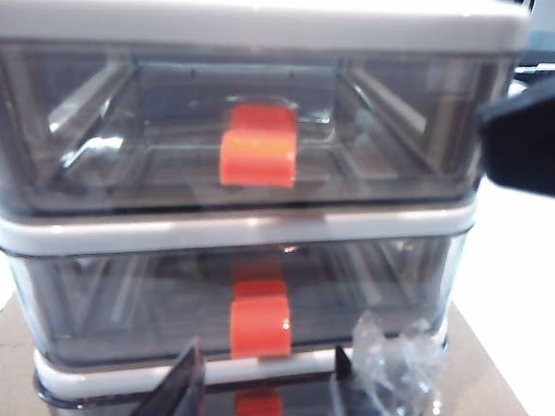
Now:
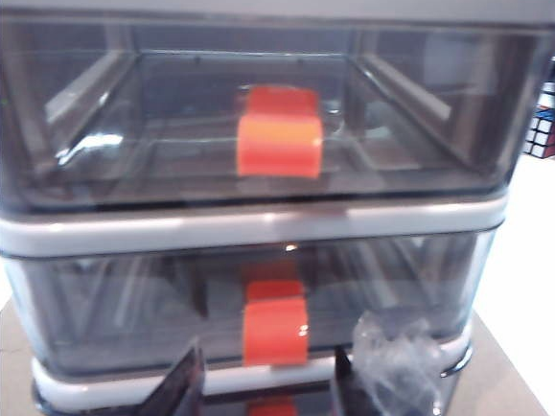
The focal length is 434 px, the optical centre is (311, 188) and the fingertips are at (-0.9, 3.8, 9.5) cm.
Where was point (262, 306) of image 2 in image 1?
[248, 303]
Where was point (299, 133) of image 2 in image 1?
[275, 147]
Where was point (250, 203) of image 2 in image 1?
[236, 209]
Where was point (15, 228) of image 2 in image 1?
[20, 229]
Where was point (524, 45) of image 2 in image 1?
[485, 70]
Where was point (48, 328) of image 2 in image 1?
[49, 322]
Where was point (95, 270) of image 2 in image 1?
[93, 269]
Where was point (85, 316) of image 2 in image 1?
[84, 312]
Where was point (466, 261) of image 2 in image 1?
[440, 263]
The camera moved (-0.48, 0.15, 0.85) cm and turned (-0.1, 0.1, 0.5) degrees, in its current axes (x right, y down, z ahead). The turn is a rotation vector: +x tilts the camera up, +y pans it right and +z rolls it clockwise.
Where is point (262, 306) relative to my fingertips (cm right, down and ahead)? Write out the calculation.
Same point in image 1: (248, 303)
Lens distortion: small
With the camera's turn undone = (248, 303) rotated by (0.1, -0.1, -0.5) degrees = (248, 303)
Shift in x = 248 - 262 = -14 px
Pixels from centre = 248 - 311 = -63 px
Depth = (focal length · move right - pixels from centre · move ahead) / shift = (434 · (-0.48) - (-63) · 0.85) / (-14) = (-208.32 - (-53.55)) / (-14) = -154.77 / (-14) = 11.1 cm
Right of the camera = (x - centre x) · depth / focal length = (262 - 311) · 11.1 / 434 = -1.3 cm
Down from the camera = (y - centre y) · depth / focal length = (306 - 188) · 11.1 / 434 = 3.0 cm
From the fingertips = (right, down, depth) - fingertips = (-1.3, 3.0, 11.1) - (-0.9, 3.8, 9.5) = (-0.4, -0.8, 1.6) cm
Between the fingers? no
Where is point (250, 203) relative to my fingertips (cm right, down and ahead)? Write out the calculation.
Same point in image 1: (236, 209)
Lens distortion: small
With the camera's turn undone = (236, 209) rotated by (0.1, -0.1, -0.5) degrees = (235, 209)
Shift in x = 235 - 250 = -15 px
Pixels from centre = 235 - 311 = -76 px
Depth = (focal length · move right - pixels from centre · move ahead) / shift = (434 · (-0.48) - (-76) · 0.85) / (-15) = (-208.32 - (-64.6)) / (-15) = -143.72 / (-15) = 9.6 cm
Right of the camera = (x - centre x) · depth / focal length = (250 - 311) · 9.6 / 434 = -1.3 cm
Down from the camera = (y - centre y) · depth / focal length = (203 - 188) · 9.6 / 434 = 0.3 cm
From the fingertips = (right, down, depth) - fingertips = (-1.3, 0.3, 9.6) - (-0.9, 3.8, 9.5) = (-0.4, -3.5, 0.1) cm
Between the fingers? no
